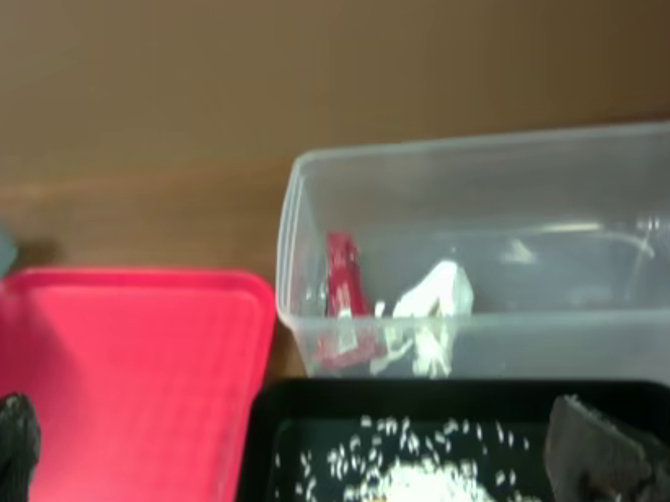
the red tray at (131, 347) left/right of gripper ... Left
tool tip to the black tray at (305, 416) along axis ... 8.5 in
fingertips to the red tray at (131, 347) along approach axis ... 11.6 in
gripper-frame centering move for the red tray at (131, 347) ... Left by 5.5 in, down by 8.3 in
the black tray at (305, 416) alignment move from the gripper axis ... Right by 0.3 in, down by 8.2 in
